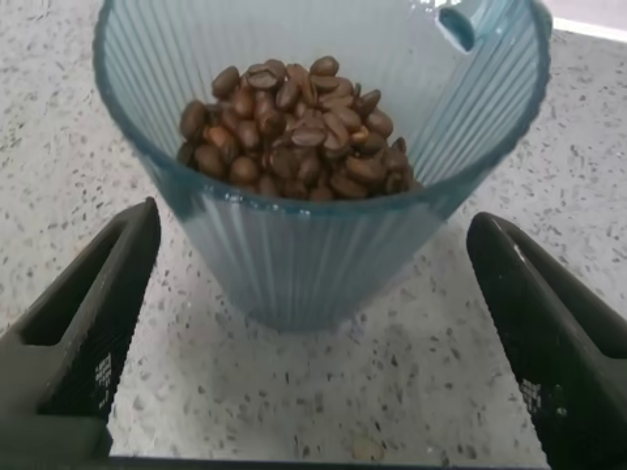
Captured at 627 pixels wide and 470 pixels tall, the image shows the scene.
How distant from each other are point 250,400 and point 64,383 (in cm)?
9.1

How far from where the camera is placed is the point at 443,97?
0.12 m

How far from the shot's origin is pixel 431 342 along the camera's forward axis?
6.48 inches

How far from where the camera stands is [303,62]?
141 mm

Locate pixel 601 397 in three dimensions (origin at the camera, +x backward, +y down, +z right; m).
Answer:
(-0.075, 0.028, 0.049)

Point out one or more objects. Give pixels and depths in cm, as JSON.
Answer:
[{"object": "solid", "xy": [299, 131], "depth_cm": 12.7}, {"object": "cup", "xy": [321, 156], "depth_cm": 12.8}]

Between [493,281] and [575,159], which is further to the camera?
[575,159]

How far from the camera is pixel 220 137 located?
0.12 metres

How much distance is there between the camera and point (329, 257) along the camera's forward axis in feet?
0.26

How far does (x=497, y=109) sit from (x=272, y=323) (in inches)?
3.79

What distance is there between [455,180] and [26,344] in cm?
8.0

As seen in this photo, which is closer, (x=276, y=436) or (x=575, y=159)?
(x=276, y=436)

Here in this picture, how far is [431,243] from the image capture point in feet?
0.60

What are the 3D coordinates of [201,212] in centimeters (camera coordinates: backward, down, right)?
(-7.3, -0.4, -2.0)

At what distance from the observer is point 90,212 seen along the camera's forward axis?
0.587ft

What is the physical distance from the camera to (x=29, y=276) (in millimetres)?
164

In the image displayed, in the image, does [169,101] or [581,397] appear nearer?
[581,397]

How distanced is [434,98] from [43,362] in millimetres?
114
